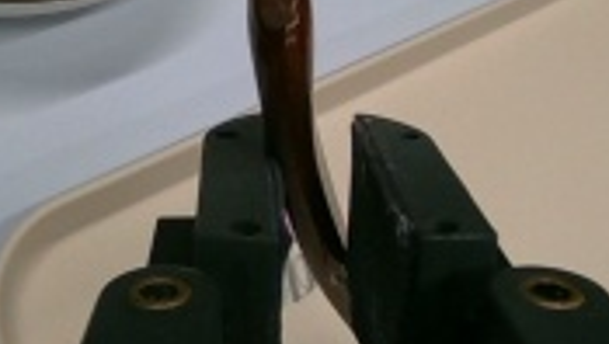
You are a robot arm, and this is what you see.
Camera-to-spoon at column 290, row 95 range (cm)? Roughly is fine.
10

How far from the spoon at column 290, row 95 is point column 516, row 321 (cm)? Roughly is fine.
4

Say how far point column 589, row 238 is from point column 88, row 151. (in cm) Roughly is fine.
19

does point column 582, row 248 sit further than 20 centimetres away from the lens
Yes.

Could you estimate how much farther point column 589, row 238 is from the camera than point column 88, row 151 (cm)? Roughly is fine.
7

Between point column 120, row 161 and point column 22, row 290, which is at greater depth?
point column 120, row 161

